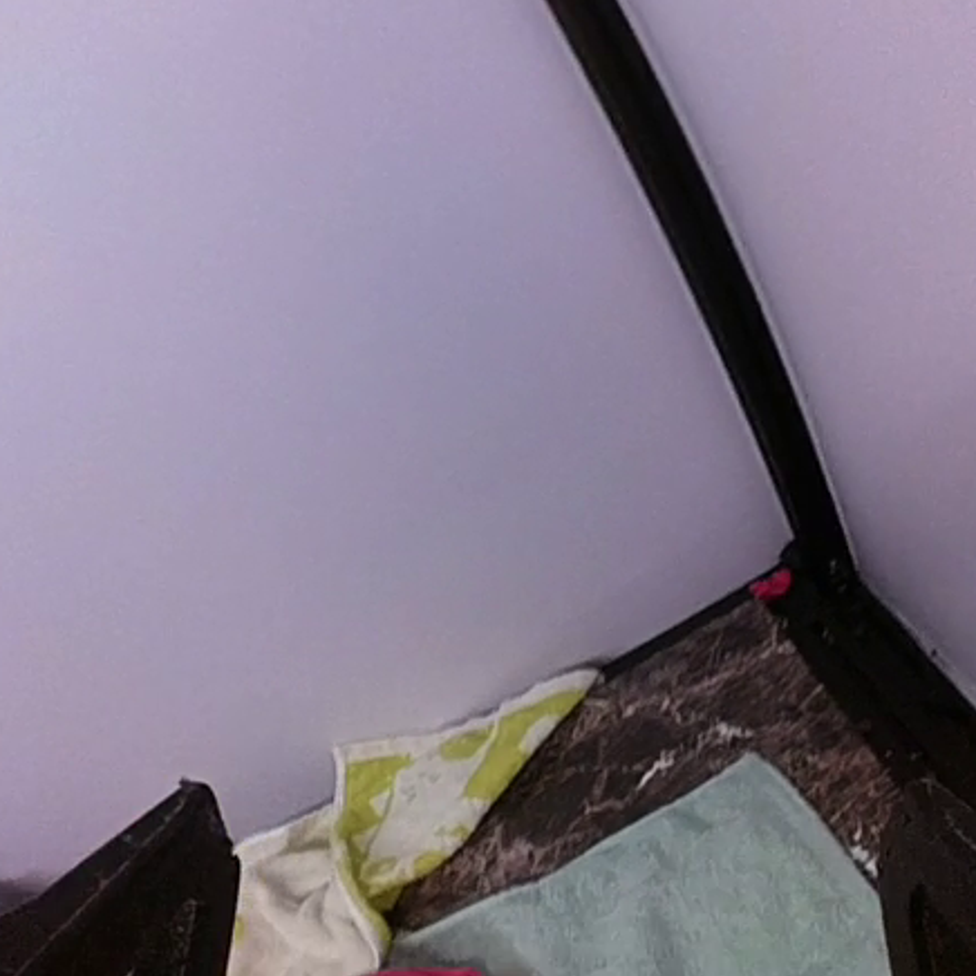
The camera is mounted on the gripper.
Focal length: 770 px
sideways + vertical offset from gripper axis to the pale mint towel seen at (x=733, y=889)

right 8.9 cm and down 25.9 cm

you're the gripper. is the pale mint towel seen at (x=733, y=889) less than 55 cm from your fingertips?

yes

